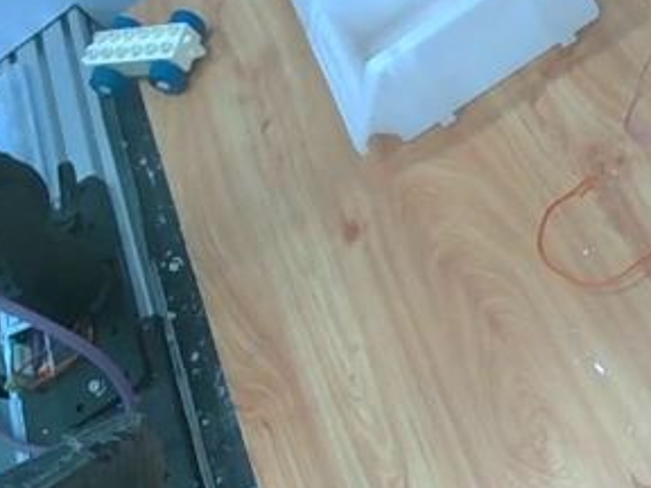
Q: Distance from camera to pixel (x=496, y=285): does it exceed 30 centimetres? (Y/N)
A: Y.
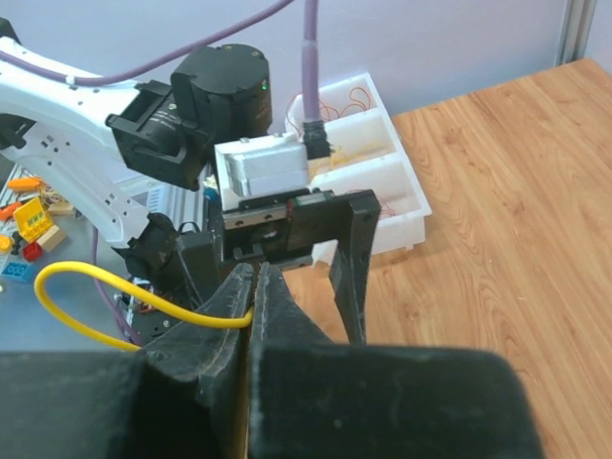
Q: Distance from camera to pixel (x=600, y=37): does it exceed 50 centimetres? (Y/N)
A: Y.
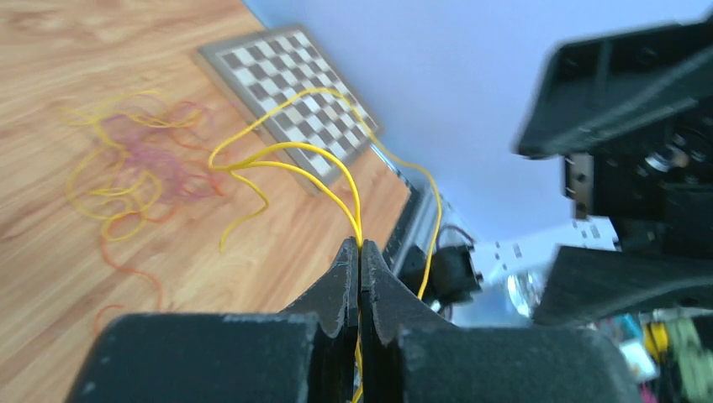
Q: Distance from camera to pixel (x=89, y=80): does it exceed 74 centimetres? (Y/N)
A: N.
